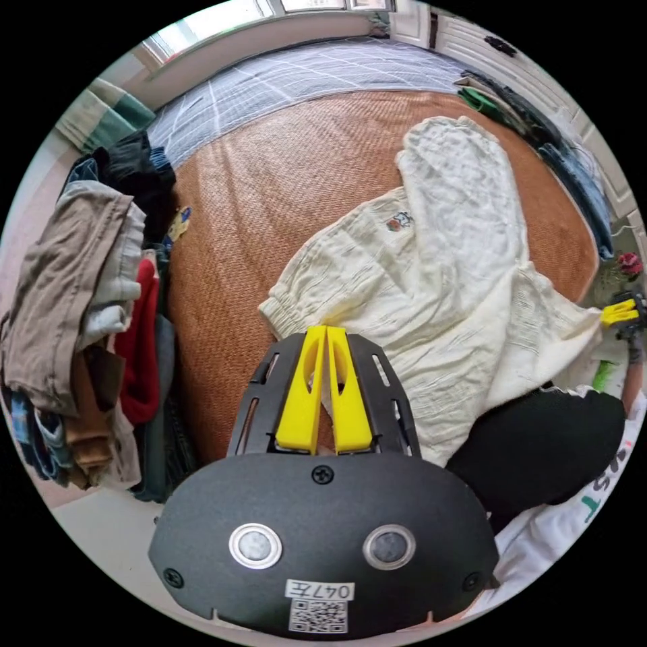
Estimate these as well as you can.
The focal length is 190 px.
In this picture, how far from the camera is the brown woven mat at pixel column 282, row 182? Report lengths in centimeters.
around 50.4 centimeters
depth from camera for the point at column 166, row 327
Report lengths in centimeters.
around 43.4 centimeters
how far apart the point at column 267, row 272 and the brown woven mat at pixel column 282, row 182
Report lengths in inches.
around 12.9 inches
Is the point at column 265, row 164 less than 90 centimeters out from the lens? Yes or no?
yes
